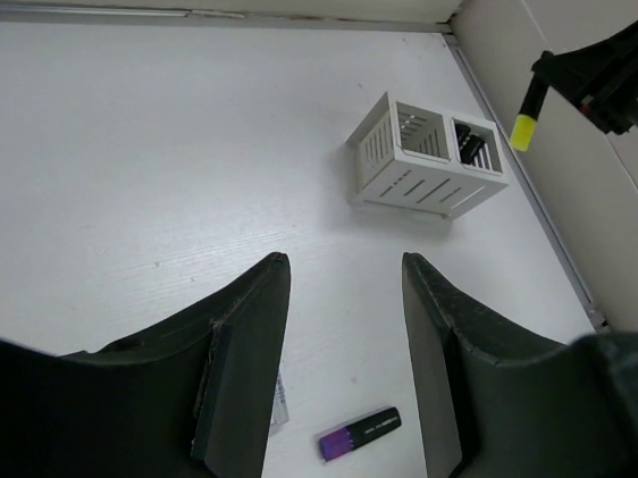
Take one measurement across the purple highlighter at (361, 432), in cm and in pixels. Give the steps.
Physical size ≈ 10.4 cm
Opposite edges: (320, 451), (399, 416)
Size in pixels = √((399 − 320)² + (451 − 416)²) = 86 px
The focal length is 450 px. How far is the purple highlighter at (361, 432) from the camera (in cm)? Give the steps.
Distance from the camera = focal length × physical size / size in pixels = 450 × 10.4 / 86 = 54.4 cm
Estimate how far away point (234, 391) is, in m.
0.084
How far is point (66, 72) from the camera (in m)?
0.525
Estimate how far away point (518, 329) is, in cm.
8.1
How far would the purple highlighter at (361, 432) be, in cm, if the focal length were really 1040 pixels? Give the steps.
Distance from the camera = focal length × physical size / size in pixels = 1040 × 10.4 / 86 = 125.8 cm
